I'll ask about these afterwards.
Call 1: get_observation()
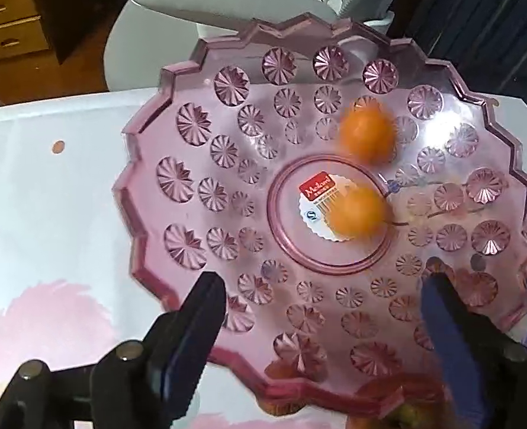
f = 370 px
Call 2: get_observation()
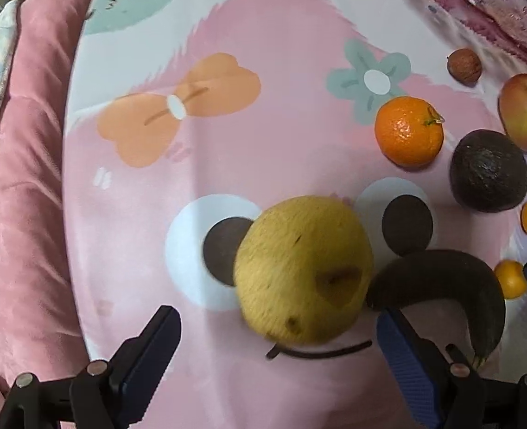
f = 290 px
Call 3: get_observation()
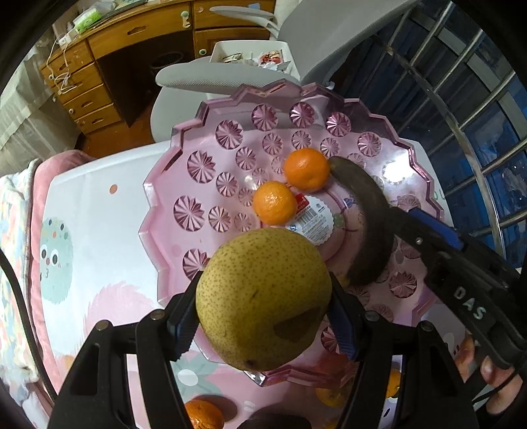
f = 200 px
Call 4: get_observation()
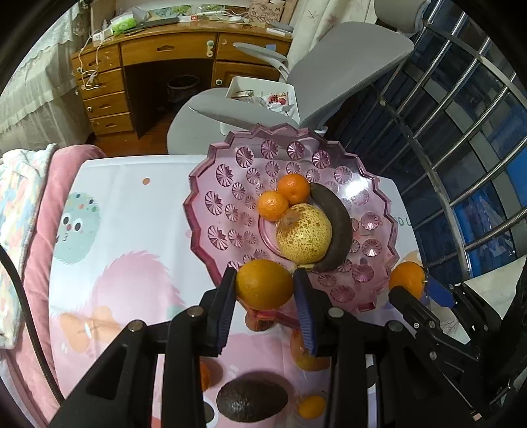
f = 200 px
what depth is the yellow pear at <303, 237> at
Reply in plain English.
Looks like 8.2 in.
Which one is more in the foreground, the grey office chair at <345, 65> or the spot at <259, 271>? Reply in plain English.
Going with the spot at <259, 271>.
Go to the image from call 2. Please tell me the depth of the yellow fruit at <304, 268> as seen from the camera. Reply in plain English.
It's 4.3 in away.
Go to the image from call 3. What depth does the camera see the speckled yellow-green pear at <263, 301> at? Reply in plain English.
The depth is 2.7 in.
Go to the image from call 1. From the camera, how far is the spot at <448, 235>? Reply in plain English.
I'd estimate 9.5 in.
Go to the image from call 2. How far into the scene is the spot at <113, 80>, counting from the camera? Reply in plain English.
That's 6.7 in.
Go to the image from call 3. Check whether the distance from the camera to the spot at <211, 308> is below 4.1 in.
Yes
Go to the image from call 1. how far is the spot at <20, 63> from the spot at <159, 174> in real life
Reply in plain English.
Roughly 53.0 in in a straight line.
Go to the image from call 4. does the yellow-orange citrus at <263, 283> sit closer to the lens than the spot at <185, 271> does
Yes
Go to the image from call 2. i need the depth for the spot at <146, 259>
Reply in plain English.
It's roughly 6.4 in from the lens.
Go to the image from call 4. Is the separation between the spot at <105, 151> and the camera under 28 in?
No
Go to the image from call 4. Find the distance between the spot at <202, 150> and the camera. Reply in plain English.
About 21.9 in.
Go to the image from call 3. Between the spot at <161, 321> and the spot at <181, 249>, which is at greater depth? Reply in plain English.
My answer is the spot at <181, 249>.
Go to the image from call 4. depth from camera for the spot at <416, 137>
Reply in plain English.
About 16.9 in.
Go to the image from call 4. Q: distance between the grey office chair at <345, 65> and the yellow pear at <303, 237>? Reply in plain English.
The distance is about 18.2 in.
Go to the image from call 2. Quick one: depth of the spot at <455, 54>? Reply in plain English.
6.4 in, roughly.
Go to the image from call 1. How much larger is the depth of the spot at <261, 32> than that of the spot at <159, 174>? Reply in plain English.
Approximately 1.6 in.
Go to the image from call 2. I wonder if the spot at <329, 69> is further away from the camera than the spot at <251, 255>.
Yes
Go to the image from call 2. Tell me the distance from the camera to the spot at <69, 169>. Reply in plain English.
6.5 in or so.
